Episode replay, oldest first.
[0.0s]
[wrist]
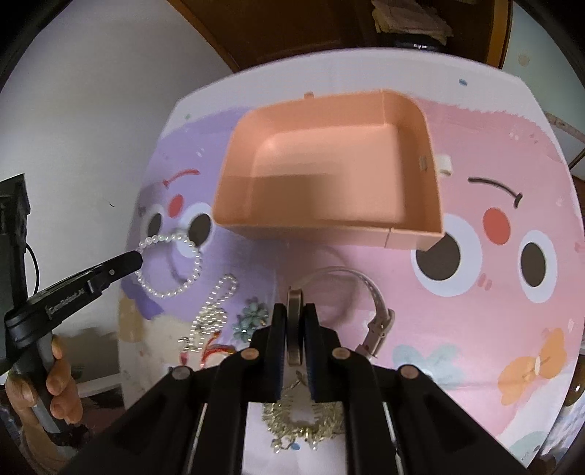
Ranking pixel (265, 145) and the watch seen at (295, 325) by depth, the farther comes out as pixel (265, 145).
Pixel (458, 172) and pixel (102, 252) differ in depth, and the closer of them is pixel (458, 172).
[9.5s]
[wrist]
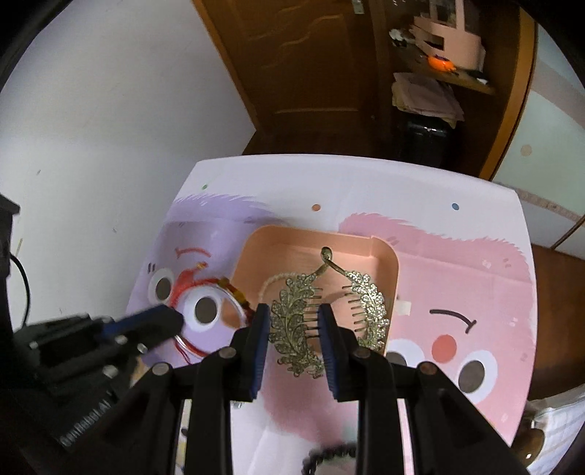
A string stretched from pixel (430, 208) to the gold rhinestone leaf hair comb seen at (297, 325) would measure 26.0 cm.
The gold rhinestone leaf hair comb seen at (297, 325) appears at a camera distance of 12.8 cm.
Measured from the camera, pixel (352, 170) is 32.6 cm away.
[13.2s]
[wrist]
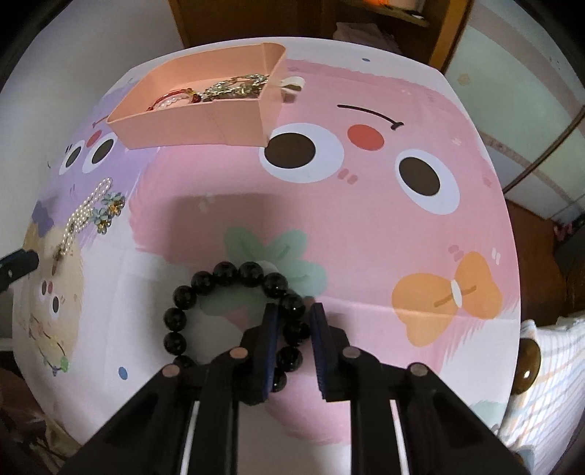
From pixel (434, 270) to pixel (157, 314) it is 19.3 cm.
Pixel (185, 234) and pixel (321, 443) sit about 16.9 cm from each other.
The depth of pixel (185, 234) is 14.5 cm.
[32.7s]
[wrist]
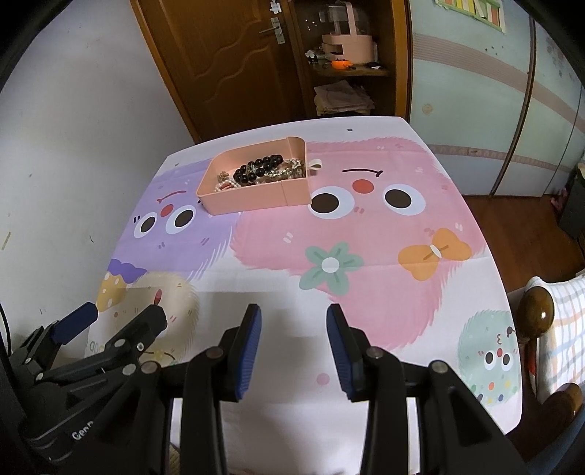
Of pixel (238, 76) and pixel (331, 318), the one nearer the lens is pixel (331, 318).
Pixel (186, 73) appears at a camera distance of 97.2 cm.
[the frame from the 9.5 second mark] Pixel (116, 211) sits 63.6 cm from the camera.
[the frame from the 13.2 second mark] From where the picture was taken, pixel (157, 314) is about 12.7 cm away.
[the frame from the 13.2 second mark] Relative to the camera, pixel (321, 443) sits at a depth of 10.1 cm.
